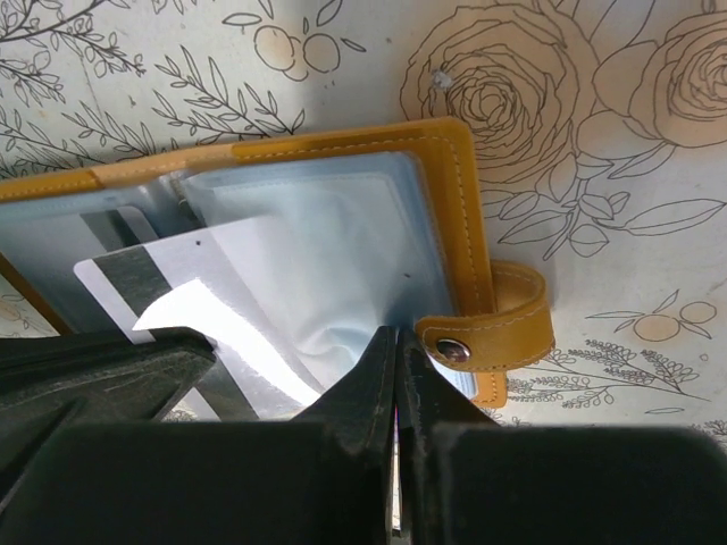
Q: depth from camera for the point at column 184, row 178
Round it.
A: 5 inches
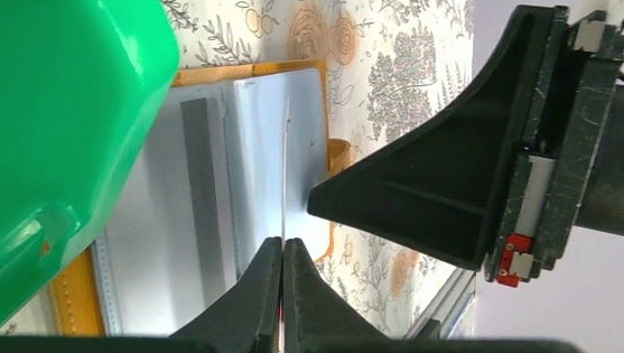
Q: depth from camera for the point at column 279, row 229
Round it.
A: 8 inches
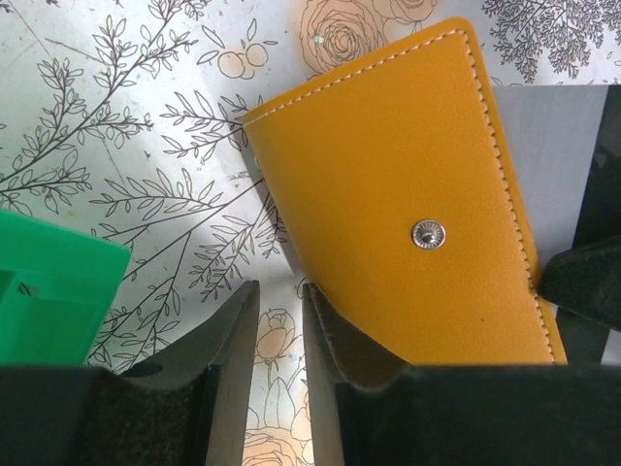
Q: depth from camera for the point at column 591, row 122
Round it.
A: 4 inches
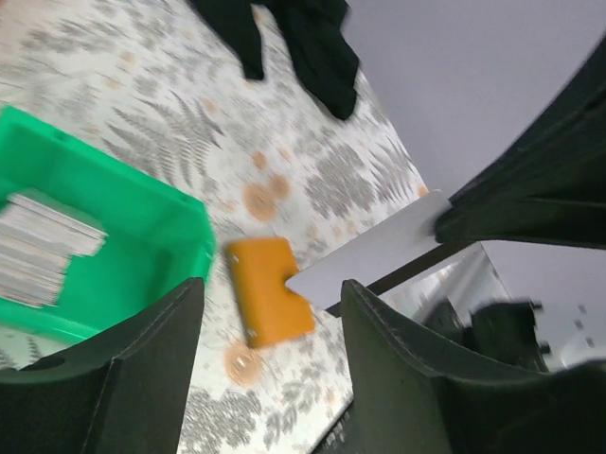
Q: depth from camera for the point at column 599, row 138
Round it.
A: 6 inches
